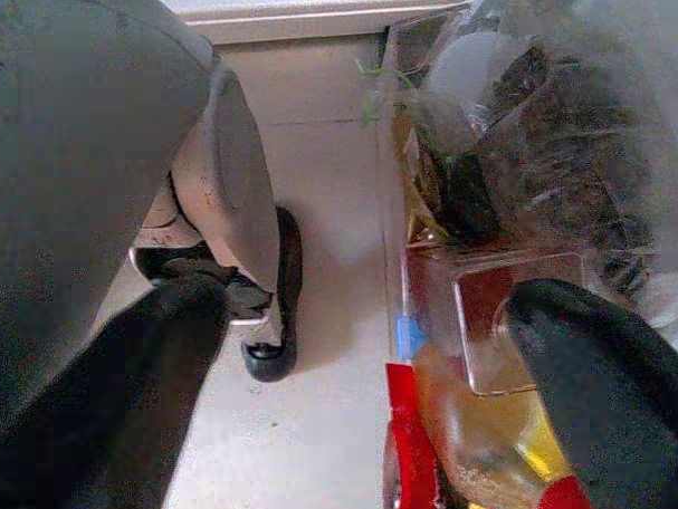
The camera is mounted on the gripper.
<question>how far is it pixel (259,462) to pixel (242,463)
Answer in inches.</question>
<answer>0.8 in</answer>
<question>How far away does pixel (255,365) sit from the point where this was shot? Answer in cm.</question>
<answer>51.8 cm</answer>
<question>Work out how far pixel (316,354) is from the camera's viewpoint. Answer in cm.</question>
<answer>55.4 cm</answer>
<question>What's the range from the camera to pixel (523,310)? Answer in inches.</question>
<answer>3.8 in</answer>
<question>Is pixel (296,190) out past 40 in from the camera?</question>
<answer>No</answer>
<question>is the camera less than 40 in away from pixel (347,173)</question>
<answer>Yes</answer>
